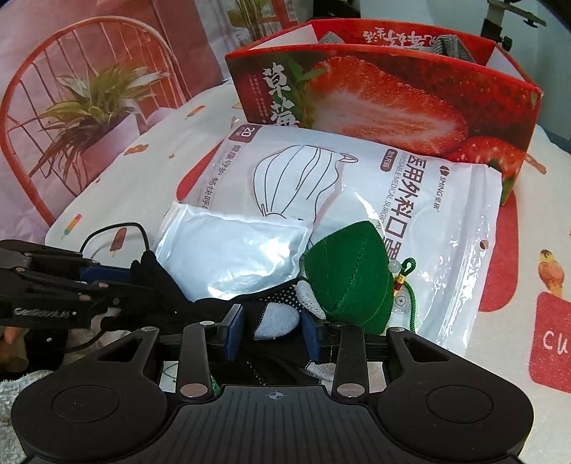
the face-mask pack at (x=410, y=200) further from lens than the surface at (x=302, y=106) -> no
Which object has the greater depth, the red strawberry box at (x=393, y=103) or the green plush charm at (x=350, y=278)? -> the red strawberry box
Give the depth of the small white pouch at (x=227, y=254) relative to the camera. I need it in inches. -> approx. 8.5 in
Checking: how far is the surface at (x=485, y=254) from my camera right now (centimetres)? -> approx. 14.6 cm
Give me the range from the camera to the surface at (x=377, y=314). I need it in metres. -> approx. 0.120 m
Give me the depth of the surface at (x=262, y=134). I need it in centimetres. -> approx. 25.5 cm
